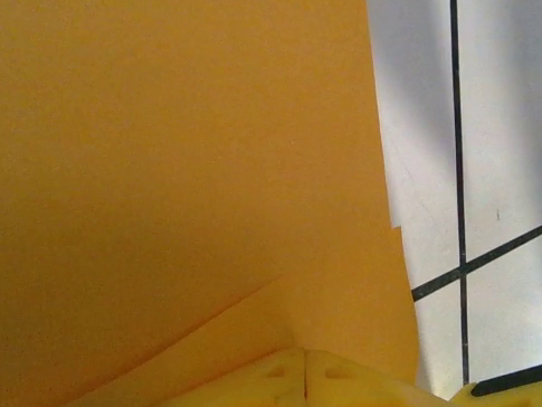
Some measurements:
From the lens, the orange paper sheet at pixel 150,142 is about 7.3 centimetres away.
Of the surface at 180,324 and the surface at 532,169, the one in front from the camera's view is the surface at 180,324.
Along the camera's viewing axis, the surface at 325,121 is 9.6 centimetres out.
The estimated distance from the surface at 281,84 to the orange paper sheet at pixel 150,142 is 3.0 centimetres.
